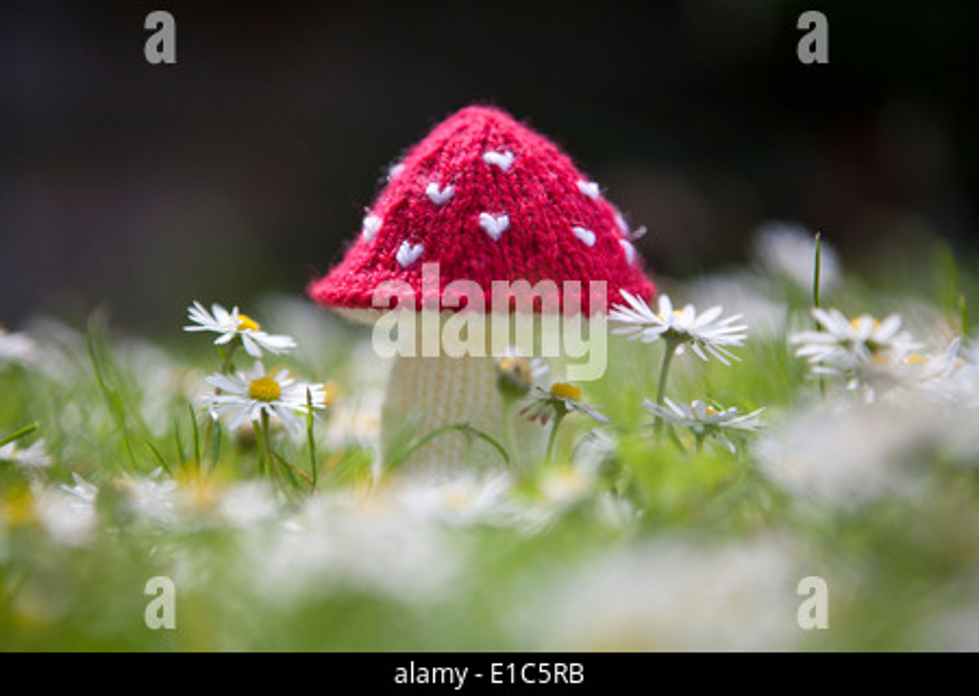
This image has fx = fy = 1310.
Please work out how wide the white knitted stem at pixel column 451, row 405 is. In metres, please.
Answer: 0.021 meters
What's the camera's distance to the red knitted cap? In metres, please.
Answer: 0.218 meters
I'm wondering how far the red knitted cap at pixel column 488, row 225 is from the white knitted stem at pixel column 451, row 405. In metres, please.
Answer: 0.038 meters
